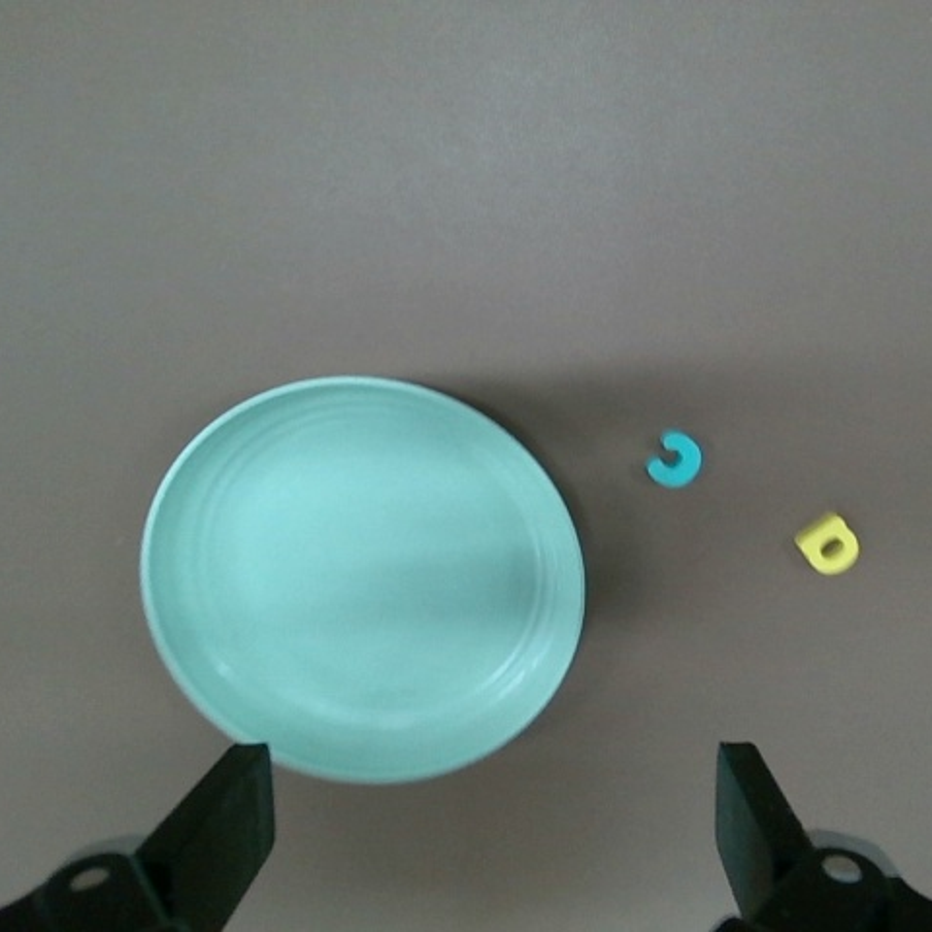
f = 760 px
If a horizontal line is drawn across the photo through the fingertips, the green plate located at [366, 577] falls above it.
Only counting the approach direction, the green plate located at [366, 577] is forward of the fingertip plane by 0.19 meters.
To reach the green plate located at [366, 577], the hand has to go left.
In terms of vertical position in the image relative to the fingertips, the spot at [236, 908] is further down.
